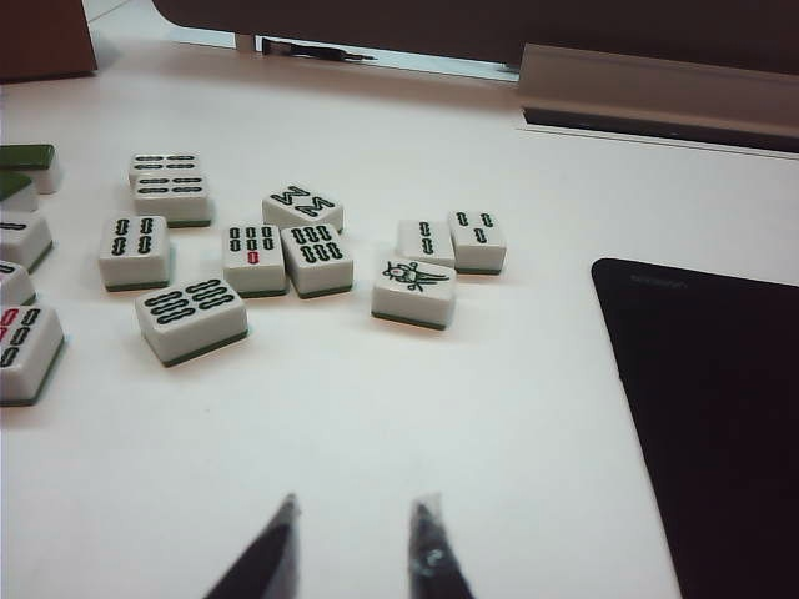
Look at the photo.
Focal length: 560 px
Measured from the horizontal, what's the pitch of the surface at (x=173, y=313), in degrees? 2 deg.
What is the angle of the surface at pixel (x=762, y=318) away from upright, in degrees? 89 deg.
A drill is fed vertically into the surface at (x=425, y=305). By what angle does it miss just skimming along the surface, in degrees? 7 deg.
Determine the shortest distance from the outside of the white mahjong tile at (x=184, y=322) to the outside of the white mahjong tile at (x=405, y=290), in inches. 2.7 in.
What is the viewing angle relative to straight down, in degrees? 52 deg.
